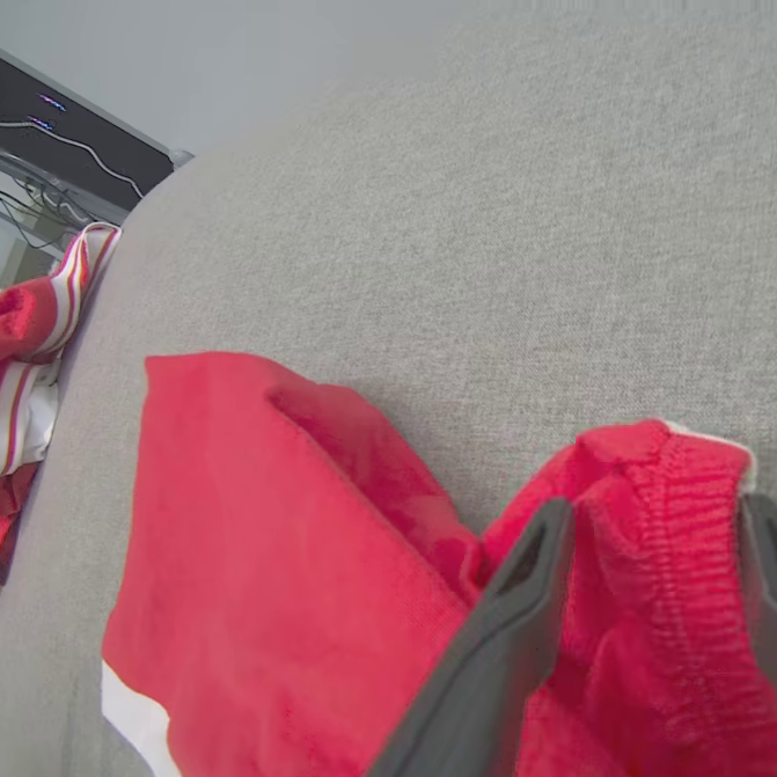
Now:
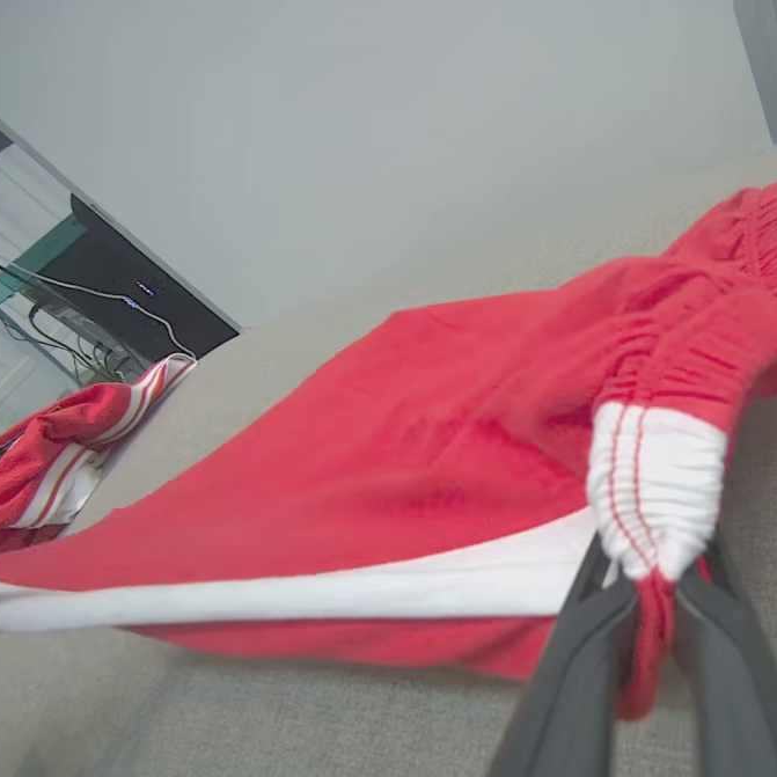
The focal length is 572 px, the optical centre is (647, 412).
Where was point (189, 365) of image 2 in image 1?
[112, 236]
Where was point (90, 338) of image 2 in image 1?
[17, 174]
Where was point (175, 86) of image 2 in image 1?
out of view
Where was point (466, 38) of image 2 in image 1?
out of view
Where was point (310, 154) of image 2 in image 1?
out of view
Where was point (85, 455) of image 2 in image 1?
[32, 374]
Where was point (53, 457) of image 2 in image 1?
out of view
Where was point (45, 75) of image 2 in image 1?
out of view
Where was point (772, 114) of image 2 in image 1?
out of view
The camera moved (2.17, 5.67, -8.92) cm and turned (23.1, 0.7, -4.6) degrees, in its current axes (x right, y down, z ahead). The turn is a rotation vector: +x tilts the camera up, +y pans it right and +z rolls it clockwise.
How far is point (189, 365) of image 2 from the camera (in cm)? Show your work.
Same point in image 1: (112, 236)
Lens distortion: too large to triangulate
Estimated depth: about 55.4 cm
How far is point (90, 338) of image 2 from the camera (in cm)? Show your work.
Same point in image 1: (17, 174)
Lens distortion: too large to triangulate
Estimated depth: about 122.5 cm
